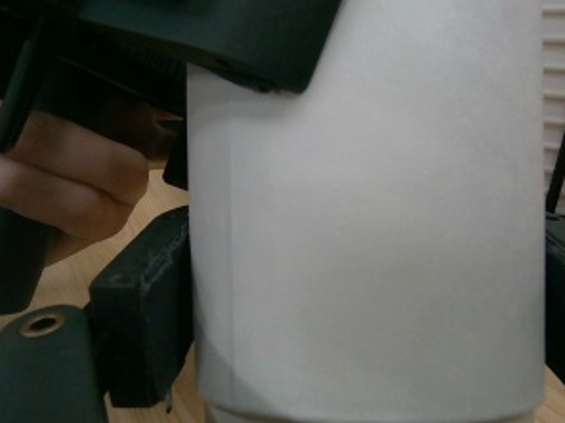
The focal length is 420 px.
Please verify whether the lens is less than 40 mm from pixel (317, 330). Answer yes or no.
no
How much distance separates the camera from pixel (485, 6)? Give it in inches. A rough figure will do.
2
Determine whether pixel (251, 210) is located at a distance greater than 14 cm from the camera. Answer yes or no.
no
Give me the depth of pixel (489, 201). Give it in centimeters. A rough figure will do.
6
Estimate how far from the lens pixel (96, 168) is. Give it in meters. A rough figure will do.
0.12
